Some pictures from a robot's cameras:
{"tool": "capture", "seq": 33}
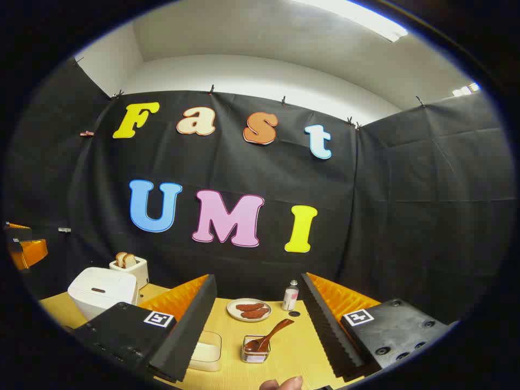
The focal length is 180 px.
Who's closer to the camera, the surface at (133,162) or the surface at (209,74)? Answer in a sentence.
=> Between the surface at (133,162) and the surface at (209,74), the one that comes first in depth is the surface at (133,162).
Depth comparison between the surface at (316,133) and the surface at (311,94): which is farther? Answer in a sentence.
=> Between the surface at (316,133) and the surface at (311,94), the one lying at greater depth is the surface at (311,94).
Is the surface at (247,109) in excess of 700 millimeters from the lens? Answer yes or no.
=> Yes
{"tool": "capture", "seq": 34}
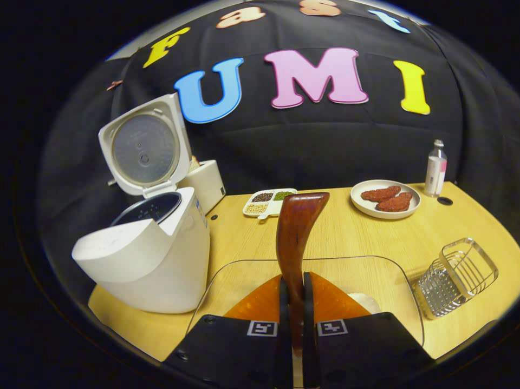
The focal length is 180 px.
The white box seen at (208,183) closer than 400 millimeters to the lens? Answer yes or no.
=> No
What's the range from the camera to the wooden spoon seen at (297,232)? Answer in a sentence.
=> In this image, the depth of the wooden spoon seen at (297,232) is roughly 91 millimeters.
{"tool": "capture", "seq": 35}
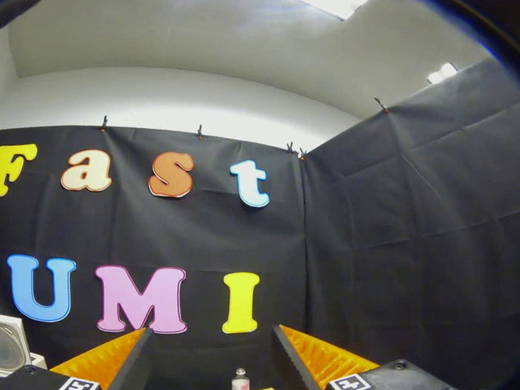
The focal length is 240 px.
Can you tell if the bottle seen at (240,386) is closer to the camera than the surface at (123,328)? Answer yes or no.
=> Yes
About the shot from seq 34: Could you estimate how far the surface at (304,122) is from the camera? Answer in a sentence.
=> The estimated depth of the surface at (304,122) from the camera is 549 millimeters.
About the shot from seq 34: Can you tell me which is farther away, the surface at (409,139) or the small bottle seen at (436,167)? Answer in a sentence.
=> As for the surface at (409,139) and the small bottle seen at (436,167), the farther away is the surface at (409,139).
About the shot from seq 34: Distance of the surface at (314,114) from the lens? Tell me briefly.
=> The depth of the surface at (314,114) is 527 millimeters.
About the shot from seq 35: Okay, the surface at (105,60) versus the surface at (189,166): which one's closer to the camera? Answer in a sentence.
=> In the depth comparison of the surface at (105,60) and the surface at (189,166), the closer one is the surface at (189,166).
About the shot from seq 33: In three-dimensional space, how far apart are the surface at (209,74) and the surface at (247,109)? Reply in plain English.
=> Straight-line distance, the surface at (209,74) to the surface at (247,109): 593 millimeters.
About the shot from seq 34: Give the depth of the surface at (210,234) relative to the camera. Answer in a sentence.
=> The surface at (210,234) appears at a camera distance of 454 millimeters.
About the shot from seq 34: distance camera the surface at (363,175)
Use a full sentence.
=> The camera's distance to the surface at (363,175) comes out to 575 millimeters.
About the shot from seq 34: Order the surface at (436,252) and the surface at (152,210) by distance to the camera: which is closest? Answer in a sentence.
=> From the camera's viewpoint, the closer of the surface at (436,252) and the surface at (152,210) is the surface at (436,252).
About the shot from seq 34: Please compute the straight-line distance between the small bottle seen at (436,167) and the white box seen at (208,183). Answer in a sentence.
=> The actual distance between the small bottle seen at (436,167) and the white box seen at (208,183) is close to 724 millimeters.
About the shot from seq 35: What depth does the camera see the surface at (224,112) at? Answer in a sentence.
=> The picture puts the surface at (224,112) at a depth of 1720 millimeters.
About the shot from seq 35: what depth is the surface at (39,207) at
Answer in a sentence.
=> The distance between the lens and the surface at (39,207) is 656 millimeters.
